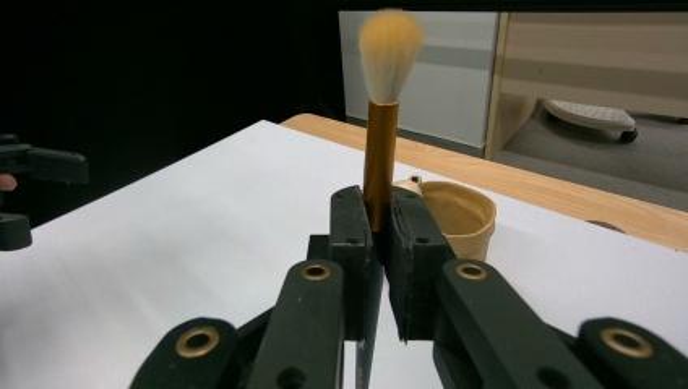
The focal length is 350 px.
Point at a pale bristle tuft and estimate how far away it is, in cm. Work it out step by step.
Position in the image: (390, 34)
Endpoints: (361, 56), (416, 56)
Apparent size = 416 - 361 = 55 px
True size ≈ 1.3 cm
Distance from the camera = focal length * true size / apparent size = 350 * 1.3 / 55 = 8.3 cm
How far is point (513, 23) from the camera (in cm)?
124.1
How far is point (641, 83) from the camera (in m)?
1.119
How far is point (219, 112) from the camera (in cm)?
124.8
